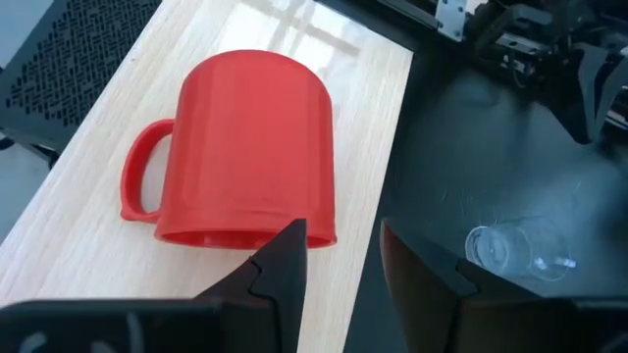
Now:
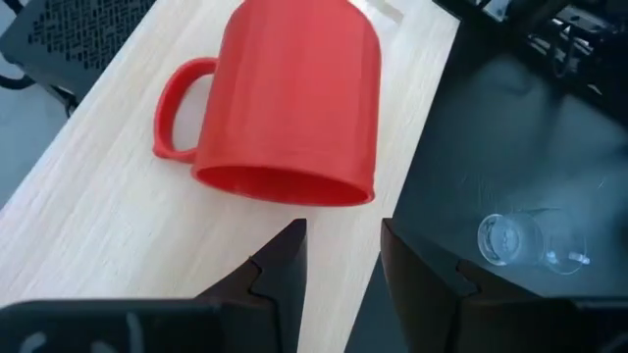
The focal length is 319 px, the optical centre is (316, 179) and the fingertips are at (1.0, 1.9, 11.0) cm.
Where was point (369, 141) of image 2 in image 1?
[323, 192]
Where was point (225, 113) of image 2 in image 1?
[178, 178]
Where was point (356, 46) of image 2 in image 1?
[302, 101]
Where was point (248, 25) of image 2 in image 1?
[197, 93]
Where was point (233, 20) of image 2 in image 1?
[185, 84]
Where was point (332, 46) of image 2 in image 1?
[276, 102]
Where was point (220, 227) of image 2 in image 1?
[196, 279]
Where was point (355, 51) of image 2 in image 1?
[301, 106]
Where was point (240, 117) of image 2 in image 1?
[192, 182]
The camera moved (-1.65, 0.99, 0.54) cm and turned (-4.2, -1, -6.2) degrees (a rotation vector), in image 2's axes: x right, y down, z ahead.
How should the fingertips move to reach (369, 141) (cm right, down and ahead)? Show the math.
In image 1: (323, 192)
Lens distortion: small
Corrected for the turn = (323, 192) rotated by (4.2, 1, 6.2) degrees = (328, 170)
Parallax in x = 328 - 369 = -41 px
Pixels from centre = 328 - 316 = 12 px
Depth = (focal length · move right - pixels from centre · move ahead) / parallax = (319 · (-1.65) - 12 · 0.54) / (-41) = (-526.35 - 6.48) / (-41) = -532.83 / (-41) = 13.0 cm
Right of the camera = (x - centre x) · depth / focal length = (369 - 316) · 13.0 / 319 = 2.2 cm
Down from the camera = (y - centre y) · depth / focal length = (141 - 179) · 13.0 / 319 = -1.5 cm
From the fingertips = (right, down, depth) - fingertips = (2.2, -1.5, 13.0) - (1.0, 1.9, 11.0) = (1.2, -3.4, 2.0) cm
Between the fingers? no
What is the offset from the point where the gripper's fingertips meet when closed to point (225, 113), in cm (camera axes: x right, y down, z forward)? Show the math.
In image 1: (178, 178)
Lens distortion: small
Corrected for the turn = (178, 178) rotated by (4.2, 1, 6.2) degrees = (186, 140)
Parallax in x = 186 - 225 = -39 px
Pixels from centre = 186 - 316 = -130 px
Depth = (focal length · move right - pixels from centre · move ahead) / parallax = (319 · (-1.65) - (-130) · 0.54) / (-39) = (-526.35 - (-70.2)) / (-39) = -456.15 / (-39) = 11.7 cm
Right of the camera = (x - centre x) · depth / focal length = (225 - 316) · 11.7 / 319 = -3.3 cm
Down from the camera = (y - centre y) · depth / focal length = (113 - 179) · 11.7 / 319 = -2.4 cm
From the fingertips = (right, down, depth) - fingertips = (-3.3, -2.4, 11.7) - (1.0, 1.9, 11.0) = (-4.3, -4.3, 0.7) cm
Between the fingers? no
